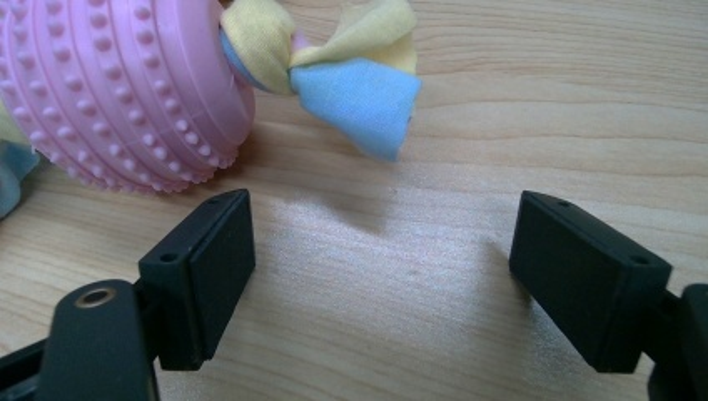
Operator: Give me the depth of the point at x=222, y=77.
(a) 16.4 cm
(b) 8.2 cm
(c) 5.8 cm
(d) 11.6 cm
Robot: (b)
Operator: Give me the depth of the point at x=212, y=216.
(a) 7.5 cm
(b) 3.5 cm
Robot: (a)
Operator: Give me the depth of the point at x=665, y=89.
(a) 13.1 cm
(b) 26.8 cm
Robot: (a)
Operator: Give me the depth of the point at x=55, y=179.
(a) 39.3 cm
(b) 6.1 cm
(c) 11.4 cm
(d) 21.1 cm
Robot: (c)
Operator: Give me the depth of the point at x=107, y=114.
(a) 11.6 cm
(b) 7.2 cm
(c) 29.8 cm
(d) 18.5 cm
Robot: (b)
